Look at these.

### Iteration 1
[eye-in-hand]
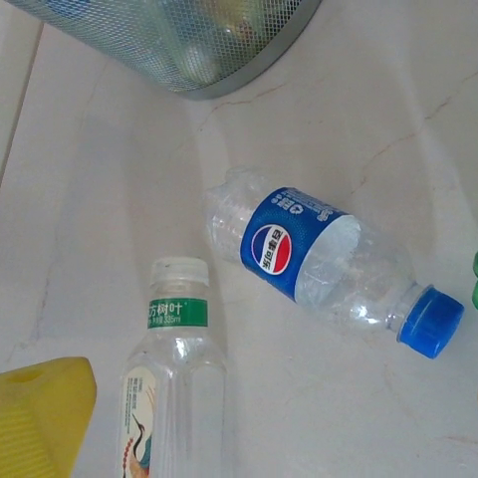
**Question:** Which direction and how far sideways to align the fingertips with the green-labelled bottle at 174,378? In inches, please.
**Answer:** left 2.6

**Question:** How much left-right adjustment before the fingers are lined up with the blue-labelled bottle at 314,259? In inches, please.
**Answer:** right 0.5

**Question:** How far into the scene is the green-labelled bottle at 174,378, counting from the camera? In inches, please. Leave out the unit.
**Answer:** 9.2


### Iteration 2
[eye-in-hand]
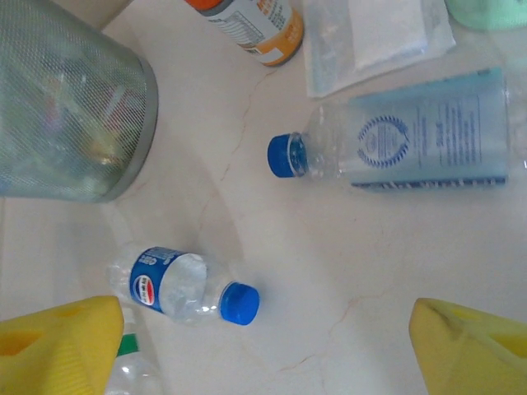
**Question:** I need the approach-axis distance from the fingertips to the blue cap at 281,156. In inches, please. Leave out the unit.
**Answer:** 5.9


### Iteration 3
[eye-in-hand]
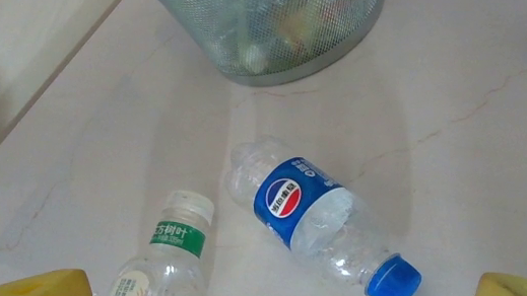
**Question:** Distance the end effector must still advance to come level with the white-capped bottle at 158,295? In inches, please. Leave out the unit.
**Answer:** 4.9

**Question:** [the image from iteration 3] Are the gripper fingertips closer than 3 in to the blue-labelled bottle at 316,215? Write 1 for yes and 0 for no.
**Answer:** 0

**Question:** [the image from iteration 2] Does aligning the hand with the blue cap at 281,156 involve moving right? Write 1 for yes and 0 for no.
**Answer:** 1

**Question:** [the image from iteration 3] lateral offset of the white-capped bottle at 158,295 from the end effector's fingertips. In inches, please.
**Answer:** left 3.3

